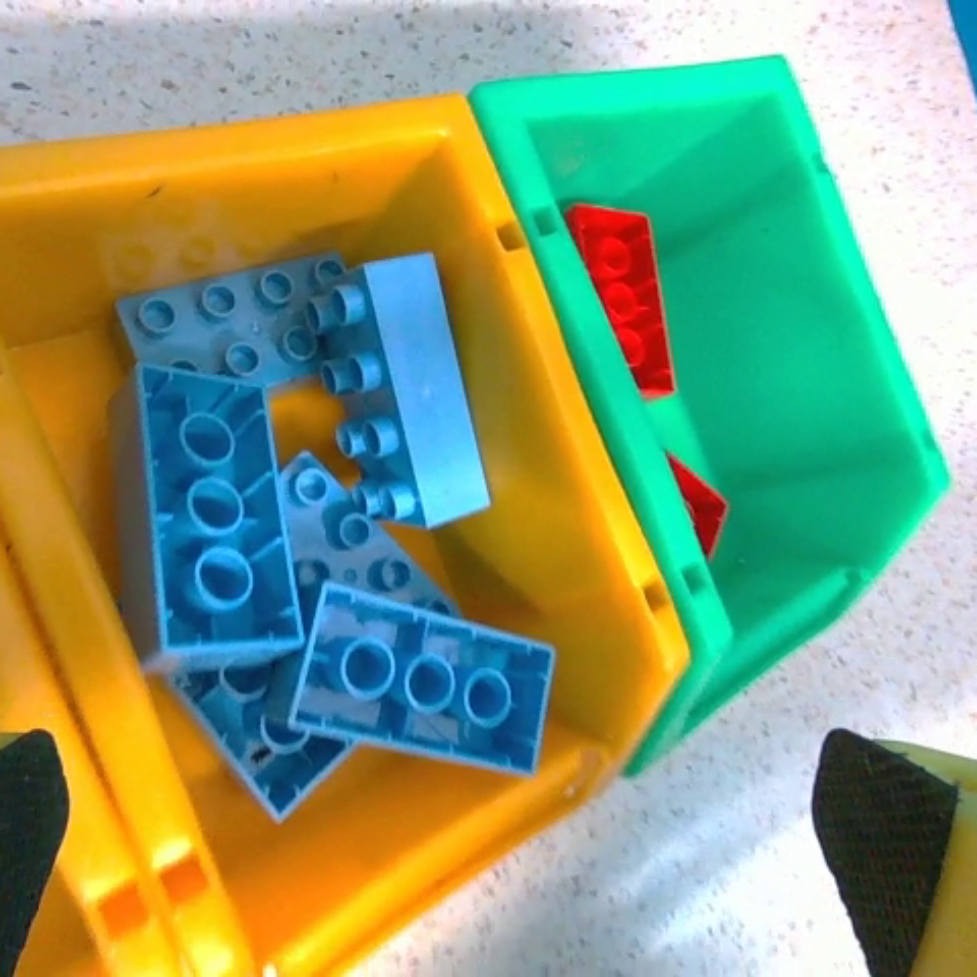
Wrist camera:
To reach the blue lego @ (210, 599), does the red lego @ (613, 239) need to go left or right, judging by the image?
Left

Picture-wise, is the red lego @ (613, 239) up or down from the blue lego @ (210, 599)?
Up

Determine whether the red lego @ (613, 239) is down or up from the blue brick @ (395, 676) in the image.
Up

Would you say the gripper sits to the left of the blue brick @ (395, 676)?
No

